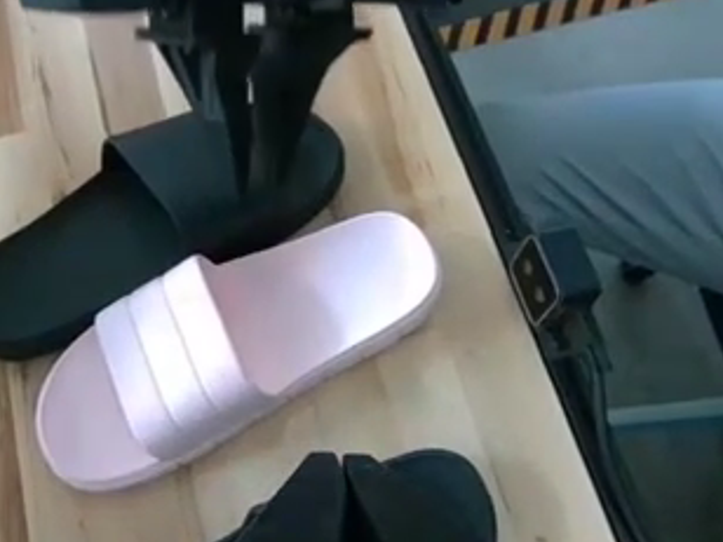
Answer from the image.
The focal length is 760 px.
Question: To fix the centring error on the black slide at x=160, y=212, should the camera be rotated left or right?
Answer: Left.

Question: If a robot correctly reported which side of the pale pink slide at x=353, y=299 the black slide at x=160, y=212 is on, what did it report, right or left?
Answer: Left.

